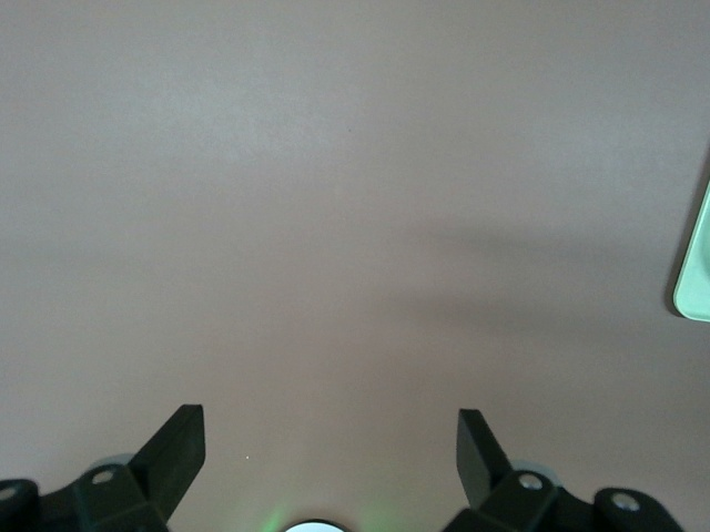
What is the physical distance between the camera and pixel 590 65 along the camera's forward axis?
527 mm

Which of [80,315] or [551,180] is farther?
[80,315]

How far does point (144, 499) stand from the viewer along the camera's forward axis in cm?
9.2

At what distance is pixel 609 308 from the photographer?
59.4 centimetres

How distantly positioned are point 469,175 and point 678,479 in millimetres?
564

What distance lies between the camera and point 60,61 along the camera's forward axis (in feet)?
1.803

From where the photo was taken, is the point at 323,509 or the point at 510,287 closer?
the point at 510,287

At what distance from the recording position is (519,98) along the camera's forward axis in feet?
1.767

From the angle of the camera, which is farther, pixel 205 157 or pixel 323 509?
pixel 323 509

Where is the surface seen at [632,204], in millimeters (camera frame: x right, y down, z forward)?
(362, -88, 562)

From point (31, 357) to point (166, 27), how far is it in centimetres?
51.8

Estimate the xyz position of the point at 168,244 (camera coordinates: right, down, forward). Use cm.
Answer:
(-26.6, -3.7, 59.8)

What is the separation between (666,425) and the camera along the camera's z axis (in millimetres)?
630

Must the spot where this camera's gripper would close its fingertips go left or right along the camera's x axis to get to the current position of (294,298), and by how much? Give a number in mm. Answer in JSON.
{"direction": "left", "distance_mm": 80}

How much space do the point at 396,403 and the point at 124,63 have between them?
0.593 m

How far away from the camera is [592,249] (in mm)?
577

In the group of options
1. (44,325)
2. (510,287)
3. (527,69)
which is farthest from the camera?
(44,325)

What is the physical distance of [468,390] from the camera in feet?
2.064

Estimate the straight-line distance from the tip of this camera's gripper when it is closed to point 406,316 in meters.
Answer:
0.450

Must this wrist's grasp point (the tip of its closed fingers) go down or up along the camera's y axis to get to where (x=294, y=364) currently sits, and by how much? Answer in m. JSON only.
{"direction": "down", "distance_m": 0.075}

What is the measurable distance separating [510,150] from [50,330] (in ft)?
2.310

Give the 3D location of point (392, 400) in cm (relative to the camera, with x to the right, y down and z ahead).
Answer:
(5.0, 19.3, 63.7)

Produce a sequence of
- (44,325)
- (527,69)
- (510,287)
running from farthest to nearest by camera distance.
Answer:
1. (44,325)
2. (510,287)
3. (527,69)

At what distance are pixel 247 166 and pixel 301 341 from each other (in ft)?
0.836

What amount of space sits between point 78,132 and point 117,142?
0.053 meters

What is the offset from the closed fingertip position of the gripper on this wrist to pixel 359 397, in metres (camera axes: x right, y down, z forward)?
(0.013, 0.126, 0.474)

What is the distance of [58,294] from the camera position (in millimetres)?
620
